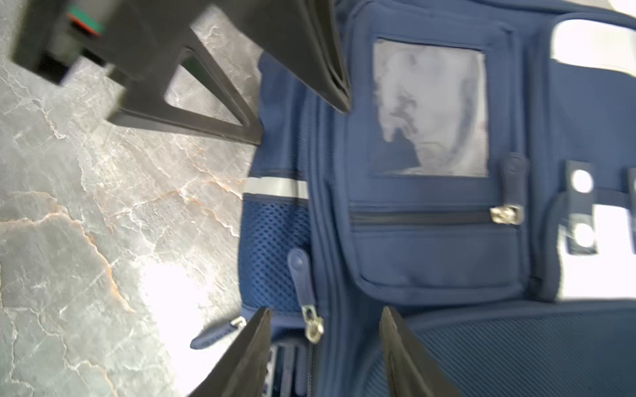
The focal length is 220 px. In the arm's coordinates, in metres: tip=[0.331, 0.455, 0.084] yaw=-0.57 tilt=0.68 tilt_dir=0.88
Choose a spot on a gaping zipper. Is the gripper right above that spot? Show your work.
Gaping zipper: at (299, 263)
Spot straight below the gripper: (317, 309)
Gap right in the picture ≈ -0.009 m
Gap up in the picture ≈ 0.022 m
Picture right, in the arm's axes = (cos(yaw), sin(yaw)) = (cos(-0.57), sin(-0.57)) = (0.842, -0.540)
Picture up, in the arm's axes = (-sin(yaw), cos(yaw)) = (0.540, 0.842)
Move = gap right × picture right + gap up × picture up = -0.009 × (0.842, -0.540) + 0.022 × (0.540, 0.842) = (0.004, 0.023) m
Target = tip + move = (0.331, 0.455) + (0.004, 0.023) = (0.335, 0.478) m
Distance to move = √(0.004² + 0.023²) = 0.023 m
Lined up (within 0.02 m)? 0.023 ≥ 0.02, so no
